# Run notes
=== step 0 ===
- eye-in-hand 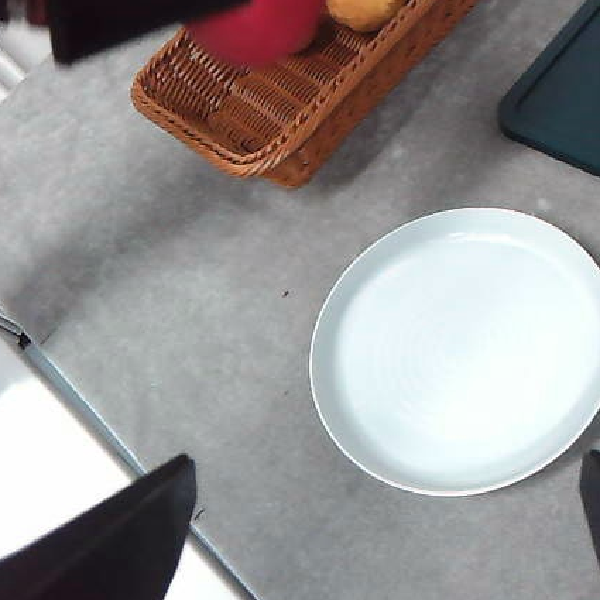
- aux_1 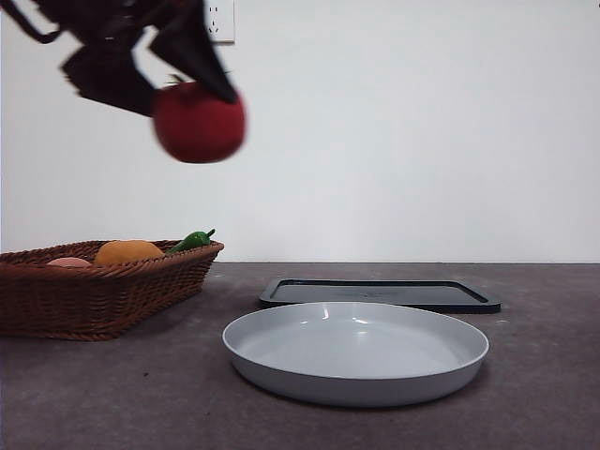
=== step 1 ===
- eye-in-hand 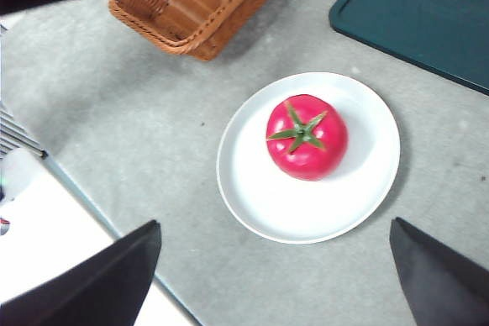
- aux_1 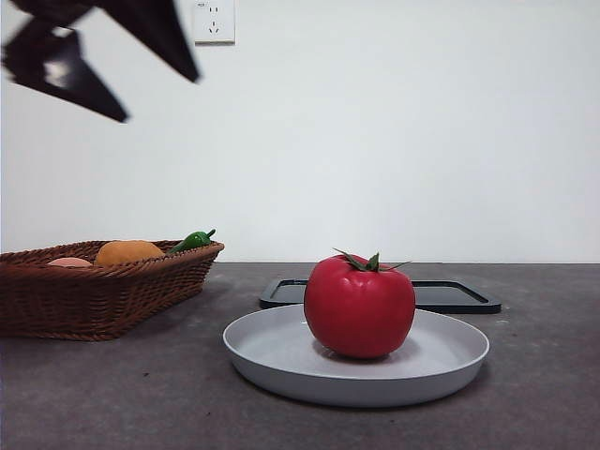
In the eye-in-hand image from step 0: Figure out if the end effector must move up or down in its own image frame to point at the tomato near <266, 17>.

Up, as the camera sees it.

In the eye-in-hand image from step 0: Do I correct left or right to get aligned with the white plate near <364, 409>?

I'd say left.

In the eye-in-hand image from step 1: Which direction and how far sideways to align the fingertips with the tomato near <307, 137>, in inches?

My estimate is 1.1 inches right.

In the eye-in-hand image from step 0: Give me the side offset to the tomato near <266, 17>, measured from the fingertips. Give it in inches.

Should be 2.0 inches left.

